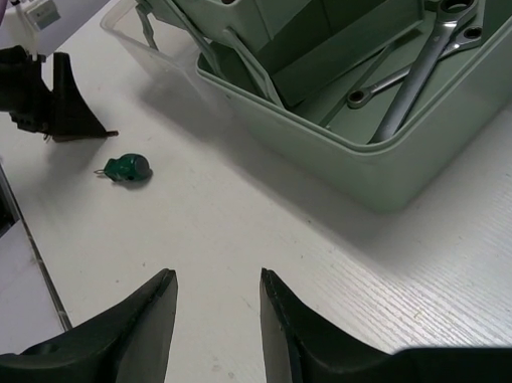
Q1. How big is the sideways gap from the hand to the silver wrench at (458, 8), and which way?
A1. About 8.9 inches to the right, I think.

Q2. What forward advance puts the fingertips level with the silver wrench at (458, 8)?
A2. Approximately 13.3 inches.

